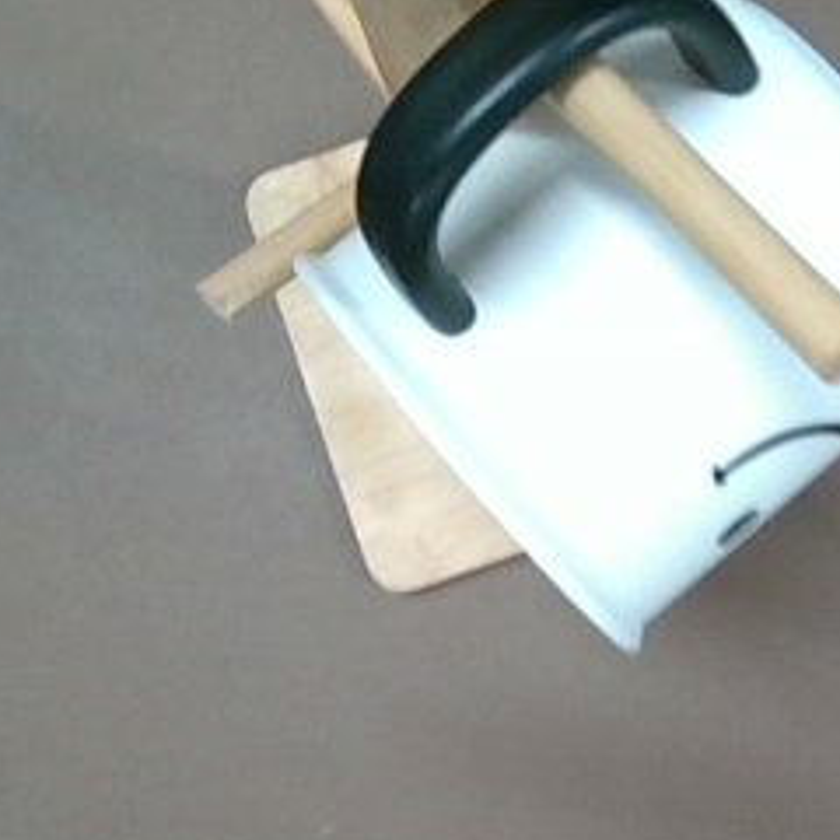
the white smiley cup camera distance:
21.4 cm
the white smiley cup grip opening:
8.6 cm
